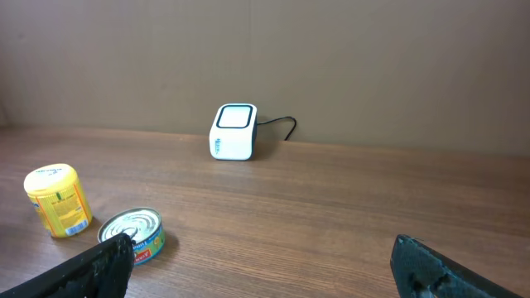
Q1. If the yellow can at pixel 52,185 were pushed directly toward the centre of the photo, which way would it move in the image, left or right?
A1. right

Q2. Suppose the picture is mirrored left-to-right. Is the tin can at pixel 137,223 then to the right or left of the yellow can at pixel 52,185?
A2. left

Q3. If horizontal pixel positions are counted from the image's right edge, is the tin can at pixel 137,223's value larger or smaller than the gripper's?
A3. larger

